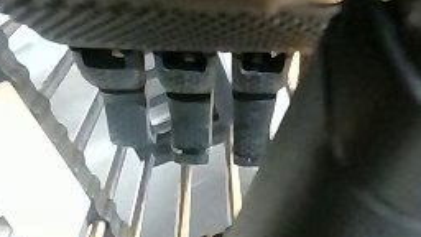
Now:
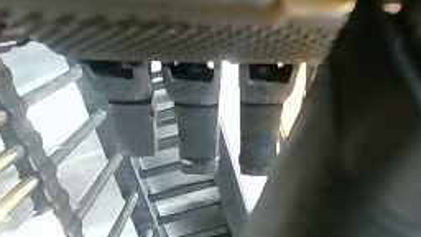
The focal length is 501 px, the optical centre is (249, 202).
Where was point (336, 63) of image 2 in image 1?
on the gripper
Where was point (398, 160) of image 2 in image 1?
on the gripper
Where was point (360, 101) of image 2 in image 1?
on the gripper
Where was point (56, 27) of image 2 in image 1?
on the gripper
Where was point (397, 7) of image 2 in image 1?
on the gripper
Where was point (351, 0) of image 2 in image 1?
on the gripper
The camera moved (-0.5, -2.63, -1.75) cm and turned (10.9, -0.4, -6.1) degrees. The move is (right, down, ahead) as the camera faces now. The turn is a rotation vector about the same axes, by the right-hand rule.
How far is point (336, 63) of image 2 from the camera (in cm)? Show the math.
Same point in image 1: it moves with the camera, so can't triangulate
Depth by eye ~ 5.5 cm
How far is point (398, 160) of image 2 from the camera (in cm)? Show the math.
Same point in image 1: it moves with the camera, so can't triangulate
Depth by eye ~ 4.8 cm
